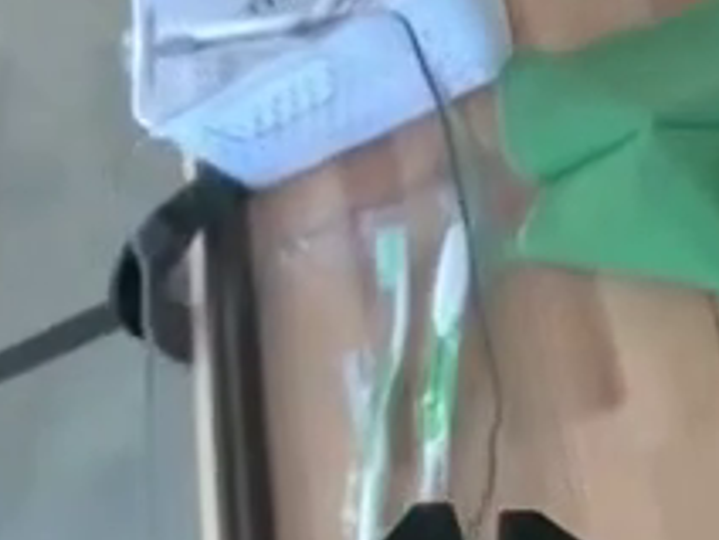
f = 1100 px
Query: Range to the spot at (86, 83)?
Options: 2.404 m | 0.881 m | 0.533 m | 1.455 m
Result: 2.404 m
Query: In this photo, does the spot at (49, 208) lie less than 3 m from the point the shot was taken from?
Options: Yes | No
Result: Yes
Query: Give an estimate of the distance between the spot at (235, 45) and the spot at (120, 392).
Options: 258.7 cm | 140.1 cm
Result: 140.1 cm
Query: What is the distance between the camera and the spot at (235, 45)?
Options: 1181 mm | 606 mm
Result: 606 mm
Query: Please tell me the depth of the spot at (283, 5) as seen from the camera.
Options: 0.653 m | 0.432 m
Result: 0.653 m
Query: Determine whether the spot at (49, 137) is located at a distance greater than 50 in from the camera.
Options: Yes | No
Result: Yes
